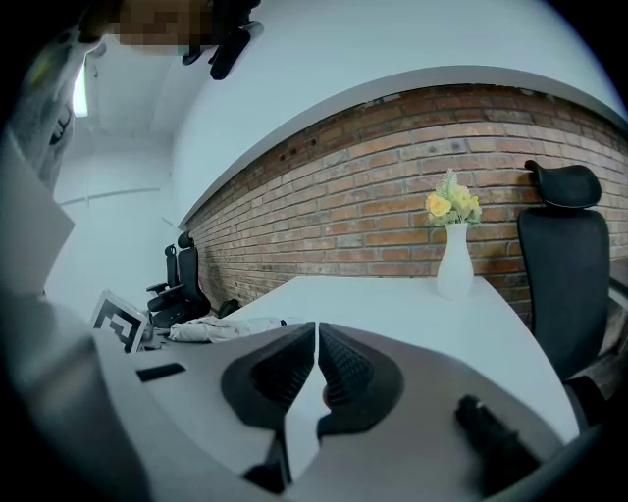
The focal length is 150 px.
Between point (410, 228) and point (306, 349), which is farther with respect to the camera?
point (410, 228)

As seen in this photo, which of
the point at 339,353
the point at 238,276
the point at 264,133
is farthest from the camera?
the point at 238,276

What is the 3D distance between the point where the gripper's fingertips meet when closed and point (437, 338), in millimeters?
305

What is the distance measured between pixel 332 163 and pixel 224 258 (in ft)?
4.290

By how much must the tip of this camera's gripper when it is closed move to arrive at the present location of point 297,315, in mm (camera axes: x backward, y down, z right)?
(-325, 141, -46)

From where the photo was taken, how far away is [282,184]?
2.454ft

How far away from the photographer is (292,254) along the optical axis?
31.89 inches

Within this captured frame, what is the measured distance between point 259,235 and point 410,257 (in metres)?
0.854

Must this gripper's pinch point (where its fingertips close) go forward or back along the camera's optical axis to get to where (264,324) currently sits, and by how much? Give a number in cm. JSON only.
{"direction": "forward", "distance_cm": 14.5}

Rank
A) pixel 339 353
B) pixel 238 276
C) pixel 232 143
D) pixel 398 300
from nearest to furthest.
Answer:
pixel 339 353 → pixel 398 300 → pixel 232 143 → pixel 238 276

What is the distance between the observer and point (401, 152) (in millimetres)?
430

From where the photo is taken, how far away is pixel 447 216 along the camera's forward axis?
274mm

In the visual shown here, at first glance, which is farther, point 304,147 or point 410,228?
point 304,147

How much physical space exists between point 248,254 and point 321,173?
782 mm

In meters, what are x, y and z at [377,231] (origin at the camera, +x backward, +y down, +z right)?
(-0.546, -0.077, 0.240)

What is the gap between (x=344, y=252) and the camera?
64.0cm

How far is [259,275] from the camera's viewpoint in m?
1.038

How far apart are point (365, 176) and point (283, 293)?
22.70 inches

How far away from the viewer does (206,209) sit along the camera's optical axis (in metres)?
1.380

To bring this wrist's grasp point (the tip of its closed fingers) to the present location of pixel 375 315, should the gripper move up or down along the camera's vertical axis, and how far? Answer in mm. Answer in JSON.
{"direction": "down", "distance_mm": 116}

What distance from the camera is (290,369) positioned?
77 mm

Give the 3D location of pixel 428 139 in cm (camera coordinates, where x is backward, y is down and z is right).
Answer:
(-36.7, -38.9, 39.3)

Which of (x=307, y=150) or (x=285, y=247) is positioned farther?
(x=285, y=247)

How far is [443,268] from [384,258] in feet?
0.758

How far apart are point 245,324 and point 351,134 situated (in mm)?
715

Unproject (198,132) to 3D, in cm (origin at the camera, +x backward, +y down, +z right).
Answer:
(-98.3, -115.3, -112.5)

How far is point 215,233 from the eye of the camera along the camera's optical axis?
53.30 inches
